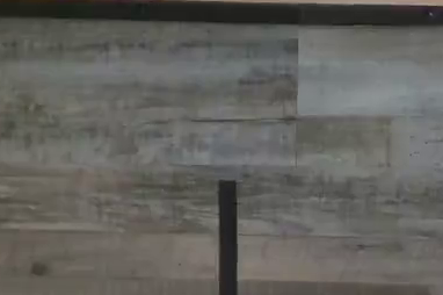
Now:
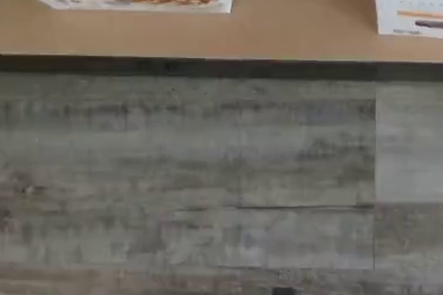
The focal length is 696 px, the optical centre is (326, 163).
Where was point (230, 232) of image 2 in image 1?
[186, 139]
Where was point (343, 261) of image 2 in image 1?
[273, 160]
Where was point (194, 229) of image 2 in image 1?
[159, 137]
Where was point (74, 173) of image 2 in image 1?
[66, 95]
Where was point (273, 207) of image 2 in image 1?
[219, 120]
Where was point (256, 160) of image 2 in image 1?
[207, 85]
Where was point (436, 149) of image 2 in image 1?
[343, 76]
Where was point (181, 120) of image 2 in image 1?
[149, 54]
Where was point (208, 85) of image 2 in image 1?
[170, 28]
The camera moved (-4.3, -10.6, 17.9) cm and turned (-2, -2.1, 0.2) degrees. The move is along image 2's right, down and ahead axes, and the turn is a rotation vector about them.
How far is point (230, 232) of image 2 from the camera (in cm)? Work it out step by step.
In image 1: (186, 139)
Lens distortion: small
With the camera's turn undone = (186, 139) rotated by (2, 2.1, -0.2) degrees = (212, 115)
Disparity in y = 115 − 232 = -117 px
Pixels from centre = 115 − 163 = -48 px
Depth = (focal length × move down − pixels from centre × move ahead) / disparity = (696 × (-10.6) − (-48) × 17.9) / (-117) = (-7377.6 − (-859.2)) / (-117) = -6518.4 / (-117) = 55.7 cm
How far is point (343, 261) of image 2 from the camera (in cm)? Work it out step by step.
In image 1: (273, 160)
Lens distortion: small
With the camera's turn undone = (273, 160) rotated by (2, 2.1, -0.2) degrees = (299, 136)
Disparity in y = 136 − 261 = -125 px
Pixels from centre = 136 − 163 = -27 px
Depth = (focal length × move down − pixels from centre × move ahead) / disparity = (696 × (-10.6) − (-27) × 17.9) / (-125) = (-7377.6 − (-483.3)) / (-125) = -6894.3 / (-125) = 55.2 cm
